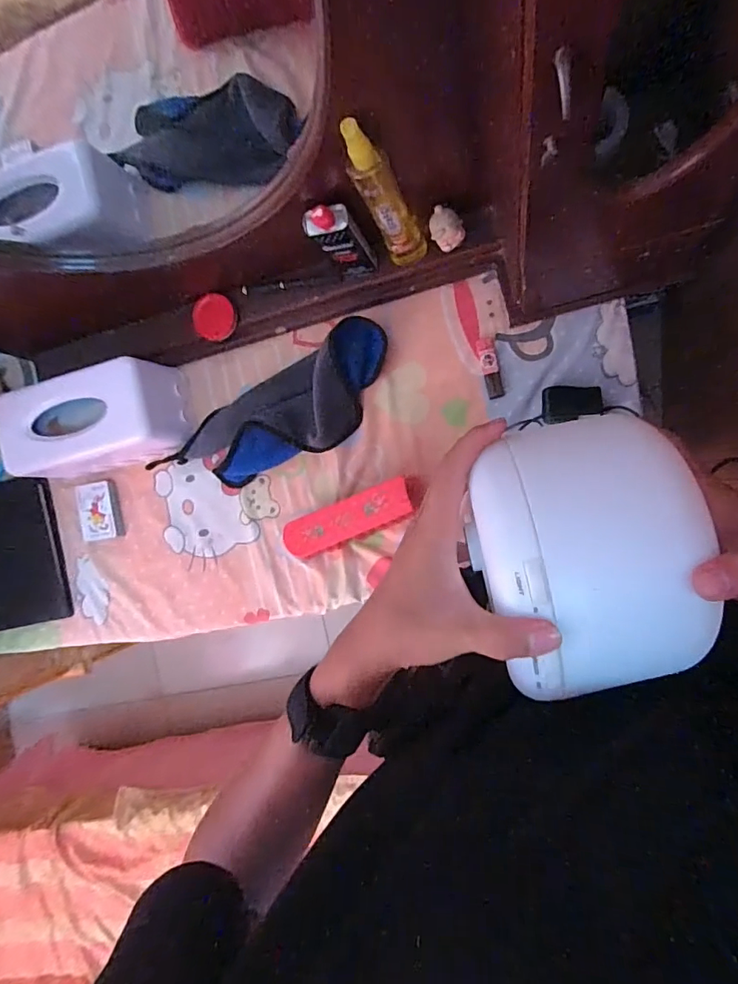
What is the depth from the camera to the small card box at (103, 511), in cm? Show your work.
Edges: (93, 481), (105, 541)
Real span across the view ≈ 9.7 cm
Span in the image = √((105 - 93)² + (541 - 481)²) = 61 px
Focal length ≈ 480 px
Distance from the camera = focal length · real span / span in the image = 480 · 9.7 / 61 = 76.3 cm
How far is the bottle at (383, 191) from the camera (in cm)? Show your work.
Edges: (343, 118), (415, 262)
Real span across the view ≈ 18.4 cm
Span in the image = √((415 - 343)² + (262 - 118)²) = 161 px
Distance from the camera = focal length · real span / span in the image = 480 · 18.4 / 161 = 54.9 cm
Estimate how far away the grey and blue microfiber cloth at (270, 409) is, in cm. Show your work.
Edges: (154, 468), (367, 317)
Real span across the view ≈ 37.0 cm
Span in the image = √((367 - 154)² + (468 - 317)²) = 261 px
Distance from the camera = focal length · real span / span in the image = 480 · 37.0 / 261 = 68.0 cm
